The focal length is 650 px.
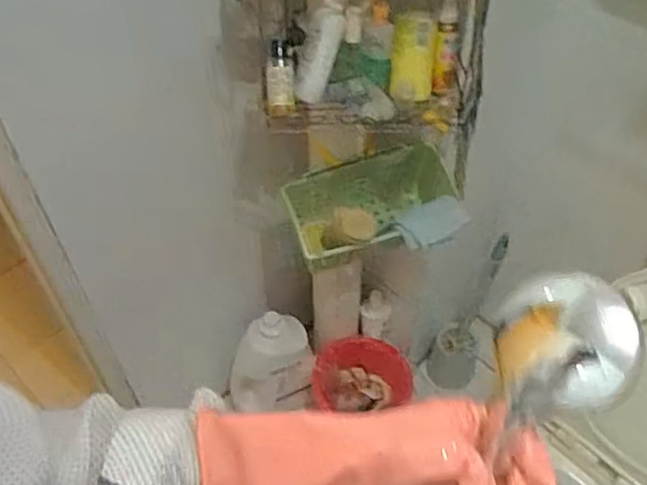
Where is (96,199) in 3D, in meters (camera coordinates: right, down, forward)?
(-0.509, -0.095, 1.464)

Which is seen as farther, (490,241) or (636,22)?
(490,241)

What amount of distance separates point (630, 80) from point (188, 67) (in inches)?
31.50

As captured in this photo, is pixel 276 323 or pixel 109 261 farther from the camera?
pixel 109 261

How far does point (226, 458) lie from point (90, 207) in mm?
1170

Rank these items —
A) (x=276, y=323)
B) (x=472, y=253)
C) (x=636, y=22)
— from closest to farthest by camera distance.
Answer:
1. (x=636, y=22)
2. (x=276, y=323)
3. (x=472, y=253)

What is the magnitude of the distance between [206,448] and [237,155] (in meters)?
0.924

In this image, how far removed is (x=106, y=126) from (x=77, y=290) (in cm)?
36.9

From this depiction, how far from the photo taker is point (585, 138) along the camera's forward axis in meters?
1.347

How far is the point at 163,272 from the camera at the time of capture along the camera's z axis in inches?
63.51

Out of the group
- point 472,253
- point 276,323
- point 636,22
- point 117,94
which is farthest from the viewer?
point 472,253

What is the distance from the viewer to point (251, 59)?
1108 millimetres

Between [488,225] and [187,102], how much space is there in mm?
741

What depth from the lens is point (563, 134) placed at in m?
1.360

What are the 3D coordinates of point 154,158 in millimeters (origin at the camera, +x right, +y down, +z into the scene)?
(-353, -172, 1369)

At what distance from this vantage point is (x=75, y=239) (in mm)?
1568

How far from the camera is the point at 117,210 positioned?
1492 mm

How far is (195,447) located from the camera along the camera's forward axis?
1.404 ft

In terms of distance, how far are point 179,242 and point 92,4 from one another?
56.2cm

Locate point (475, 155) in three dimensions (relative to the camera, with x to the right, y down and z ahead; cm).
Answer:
(33.3, -19.0, 146.1)

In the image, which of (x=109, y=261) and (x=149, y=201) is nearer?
(x=149, y=201)

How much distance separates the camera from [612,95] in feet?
4.144

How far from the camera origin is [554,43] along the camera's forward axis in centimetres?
122.8
